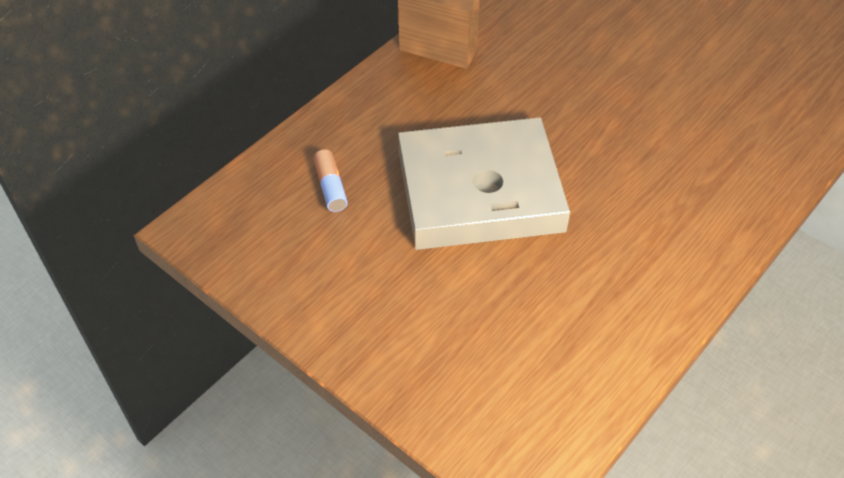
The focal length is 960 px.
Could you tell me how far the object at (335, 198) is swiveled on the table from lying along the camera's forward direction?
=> Approximately 15 deg.
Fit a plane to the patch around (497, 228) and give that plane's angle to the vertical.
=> Approximately 0 deg.
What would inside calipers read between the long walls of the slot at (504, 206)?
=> Approximately 0.9 cm.
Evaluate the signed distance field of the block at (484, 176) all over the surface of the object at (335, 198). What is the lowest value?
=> Approximately 6.2 cm.
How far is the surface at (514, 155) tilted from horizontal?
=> Approximately 0 deg.
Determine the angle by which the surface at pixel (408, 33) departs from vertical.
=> Approximately 0 deg.
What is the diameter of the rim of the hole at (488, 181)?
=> Approximately 3.1 cm.
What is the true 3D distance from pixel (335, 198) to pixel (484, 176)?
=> Approximately 15.4 cm.
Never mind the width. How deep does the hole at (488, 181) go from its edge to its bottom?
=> Approximately 2.0 cm.
